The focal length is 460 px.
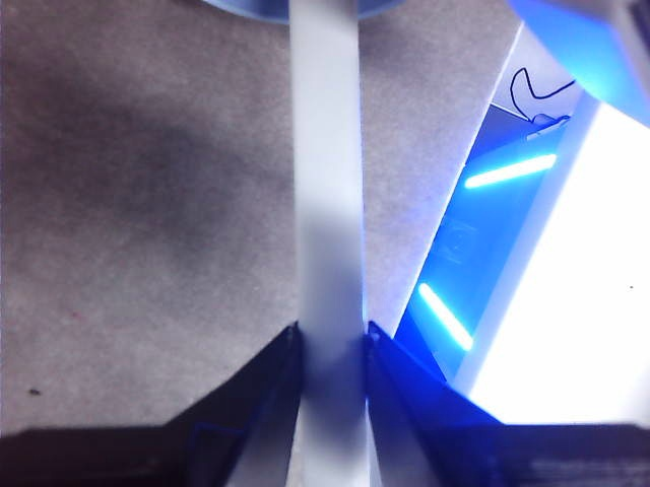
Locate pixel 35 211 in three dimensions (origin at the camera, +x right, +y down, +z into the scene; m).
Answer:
(-0.138, -0.015, 0.215)

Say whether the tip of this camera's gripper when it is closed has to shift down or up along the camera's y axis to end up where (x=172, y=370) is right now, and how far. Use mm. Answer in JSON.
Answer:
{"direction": "down", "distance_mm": 35}

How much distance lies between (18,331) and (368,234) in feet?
0.571

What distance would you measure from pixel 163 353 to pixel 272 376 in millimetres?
150

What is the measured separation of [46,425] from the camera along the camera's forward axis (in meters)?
0.226

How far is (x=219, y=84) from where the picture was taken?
0.709ft

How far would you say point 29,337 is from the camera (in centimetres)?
22.1

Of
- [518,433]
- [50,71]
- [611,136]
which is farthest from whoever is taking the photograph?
[611,136]

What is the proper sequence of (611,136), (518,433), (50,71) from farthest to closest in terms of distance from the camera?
(611,136), (50,71), (518,433)

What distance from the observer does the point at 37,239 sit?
21.6 centimetres

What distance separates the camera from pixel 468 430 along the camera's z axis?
2.31 inches

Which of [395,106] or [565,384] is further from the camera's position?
[565,384]

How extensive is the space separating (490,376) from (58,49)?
26.1 cm

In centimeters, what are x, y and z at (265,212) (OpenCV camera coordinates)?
(-3.3, -1.5, 22.3)

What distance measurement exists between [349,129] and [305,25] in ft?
0.092

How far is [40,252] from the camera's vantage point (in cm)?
21.7

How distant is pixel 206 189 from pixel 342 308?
0.129 meters

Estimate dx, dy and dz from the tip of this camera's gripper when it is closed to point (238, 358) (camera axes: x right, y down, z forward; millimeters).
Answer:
(-47, 30, 96)

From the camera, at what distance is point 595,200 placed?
0.767 feet

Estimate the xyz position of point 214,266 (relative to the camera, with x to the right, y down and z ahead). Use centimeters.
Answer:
(-5.7, 1.1, 22.4)

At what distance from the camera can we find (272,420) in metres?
0.094

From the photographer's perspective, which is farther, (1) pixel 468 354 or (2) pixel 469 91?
(1) pixel 468 354

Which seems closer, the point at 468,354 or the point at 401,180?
the point at 401,180

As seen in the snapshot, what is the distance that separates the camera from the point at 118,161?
216 mm

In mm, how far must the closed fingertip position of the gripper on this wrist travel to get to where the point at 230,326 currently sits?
108

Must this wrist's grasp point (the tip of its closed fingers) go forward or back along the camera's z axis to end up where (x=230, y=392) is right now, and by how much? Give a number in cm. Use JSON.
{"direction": "back", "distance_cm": 4.3}

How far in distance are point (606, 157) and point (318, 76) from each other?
0.182 meters
